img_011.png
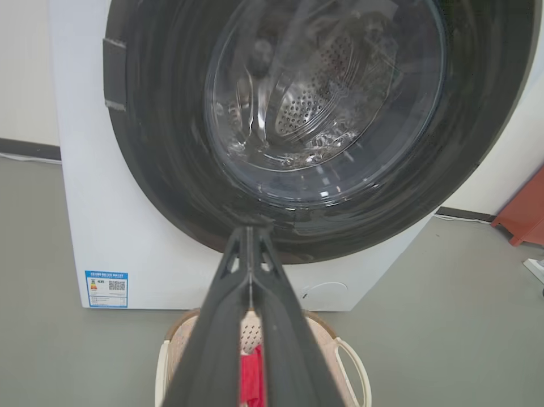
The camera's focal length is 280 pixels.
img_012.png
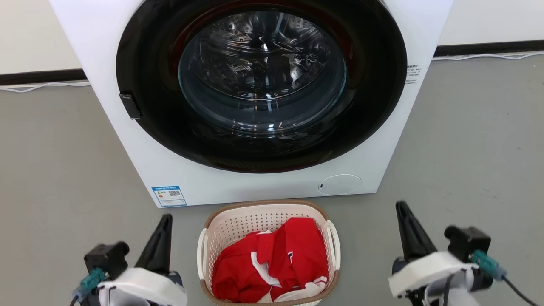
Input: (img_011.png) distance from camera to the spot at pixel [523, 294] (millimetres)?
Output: I'd estimate 960 mm.
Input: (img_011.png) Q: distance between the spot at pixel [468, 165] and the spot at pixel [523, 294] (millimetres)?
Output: Approximately 878 mm.
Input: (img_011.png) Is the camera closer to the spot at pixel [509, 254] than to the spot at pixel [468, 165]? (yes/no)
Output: No
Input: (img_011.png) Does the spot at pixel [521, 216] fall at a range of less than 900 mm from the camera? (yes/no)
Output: No
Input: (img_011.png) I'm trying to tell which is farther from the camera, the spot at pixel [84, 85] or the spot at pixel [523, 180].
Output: The spot at pixel [523, 180] is the more distant one.
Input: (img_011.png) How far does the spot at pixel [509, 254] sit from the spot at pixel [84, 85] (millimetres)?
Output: It's about 1491 mm.
